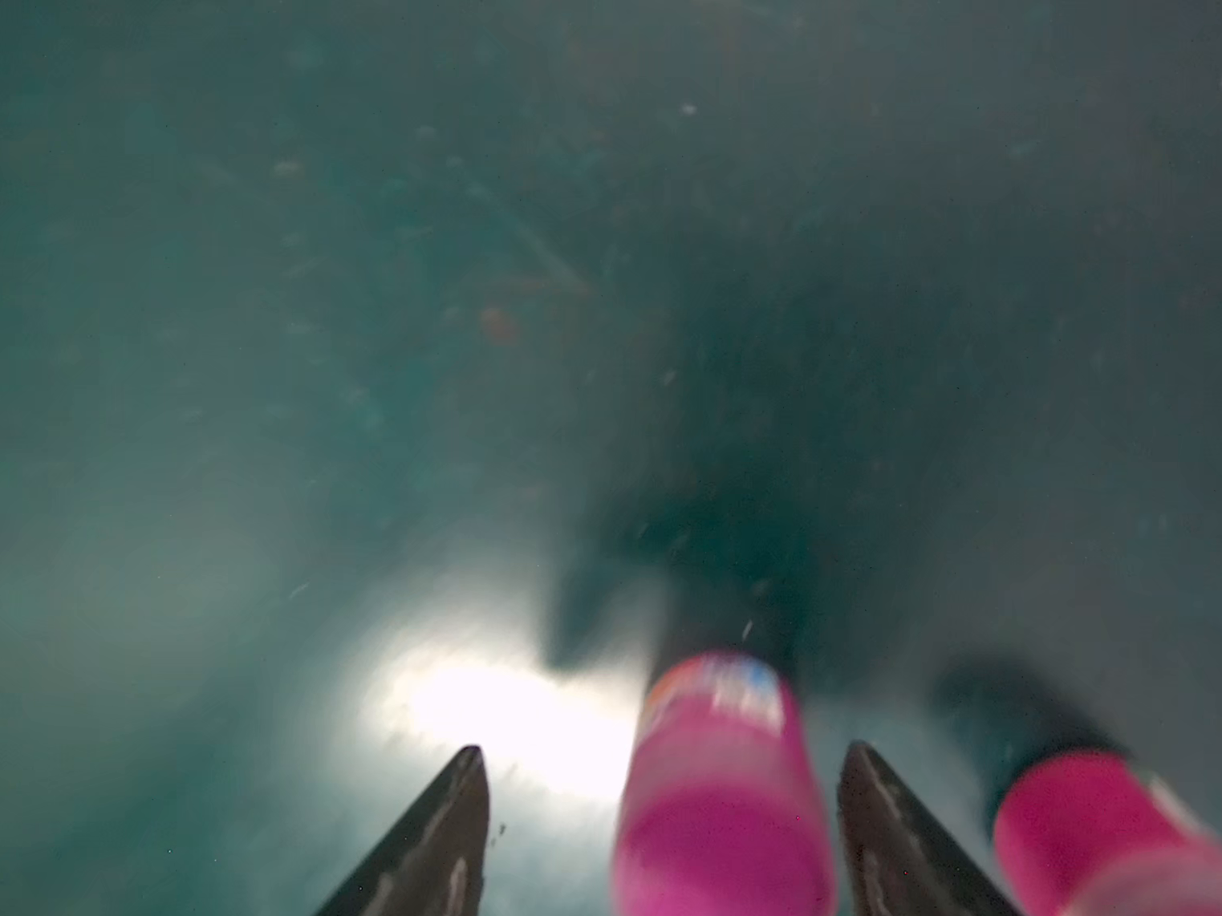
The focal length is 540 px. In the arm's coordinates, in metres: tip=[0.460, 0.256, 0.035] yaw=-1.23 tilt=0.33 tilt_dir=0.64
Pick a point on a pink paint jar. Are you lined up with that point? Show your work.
Pink paint jar: pixel (720, 800)
Going straight down, the gripper lands at: (657, 778)
Offset right in the picture ~ 0.011 m
Offset up in the picture ~ 0.010 m, after correcting for the viewing angle (in raw pixels, the point is below the landing spot)
Picture right, in the arm's axes = (cos(yaw), sin(yaw)) = (cos(-1.23), sin(-1.23)) = (0.334, -0.942)
Picture up, in the arm's axes = (-sin(yaw), cos(yaw)) = (0.942, 0.334)
Move = offset right * picture right + offset up * picture up = 0.011 * (0.334, -0.942) + 0.010 * (0.942, 0.334) = (0.013, -0.007) m
New position = tip + move = (0.460, 0.256) + (0.013, -0.007) = (0.473, 0.249) m
Length of the move = sqrt(0.013**2 + (-0.007)**2) = 0.015 m
Lined up (within 0.02 m)? 0.015 < 0.02, so yes
